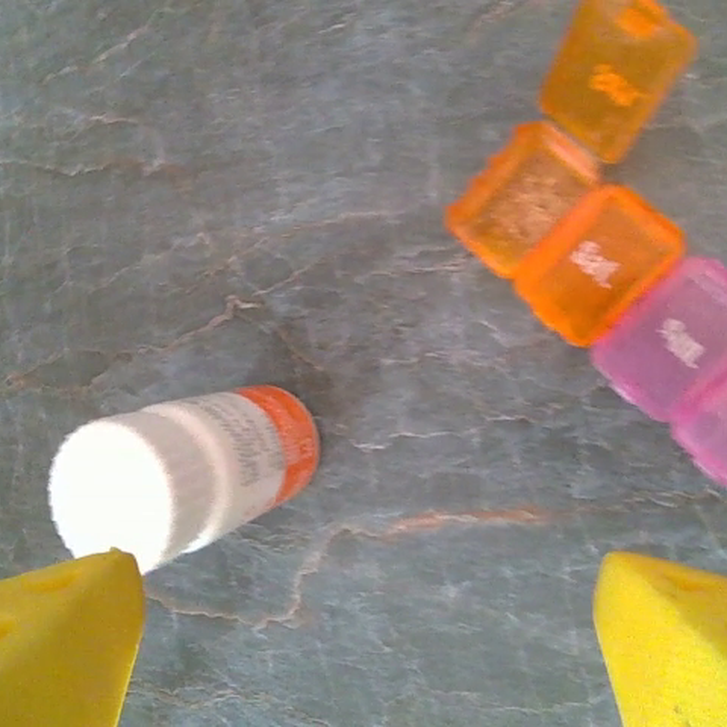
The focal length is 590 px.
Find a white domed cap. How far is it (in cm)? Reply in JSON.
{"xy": [129, 488], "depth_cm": 14.5}
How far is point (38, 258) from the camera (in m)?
0.264
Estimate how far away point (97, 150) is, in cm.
24.9
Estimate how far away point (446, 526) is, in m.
0.203
